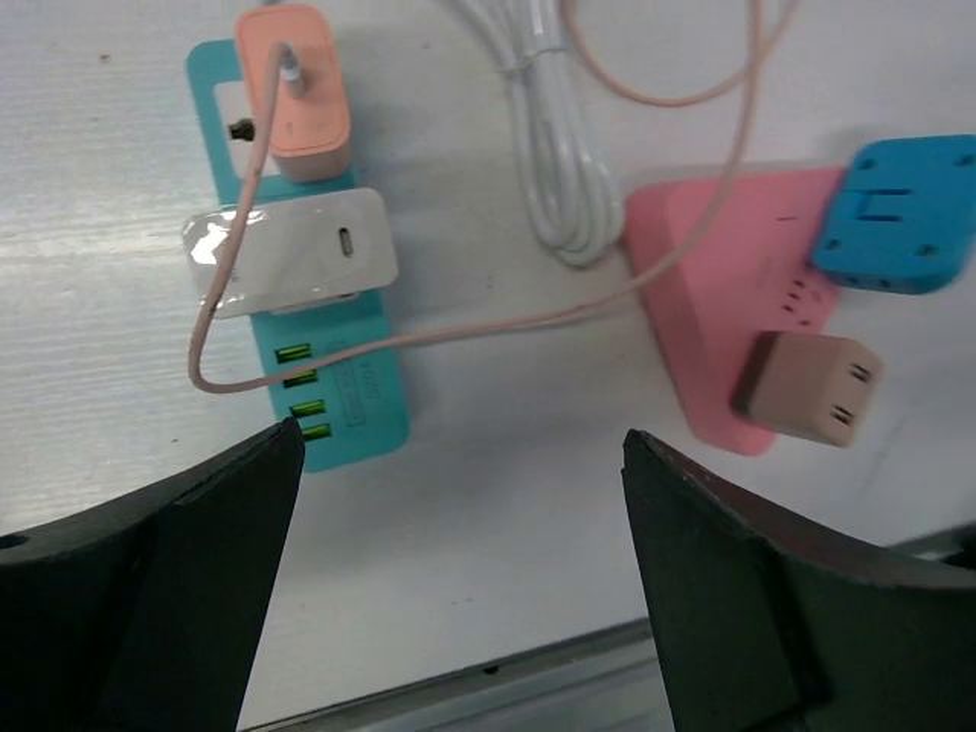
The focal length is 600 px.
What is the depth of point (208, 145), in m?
0.208
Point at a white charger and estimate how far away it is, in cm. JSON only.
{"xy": [313, 250], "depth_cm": 16.7}
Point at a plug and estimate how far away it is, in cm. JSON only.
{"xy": [809, 385], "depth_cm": 23.5}
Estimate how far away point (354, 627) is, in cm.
26.9
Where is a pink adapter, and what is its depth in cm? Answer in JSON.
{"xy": [748, 282], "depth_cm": 25.9}
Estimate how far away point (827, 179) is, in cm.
26.9
